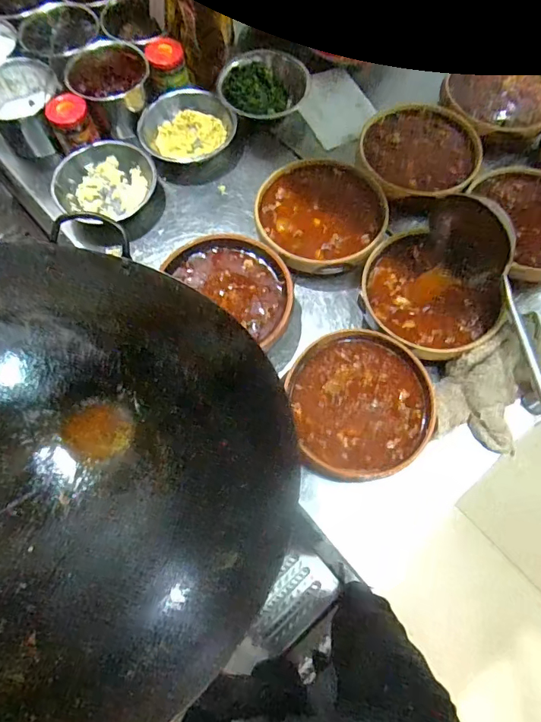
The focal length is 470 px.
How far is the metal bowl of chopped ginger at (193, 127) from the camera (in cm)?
83.9
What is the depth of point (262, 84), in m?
0.832
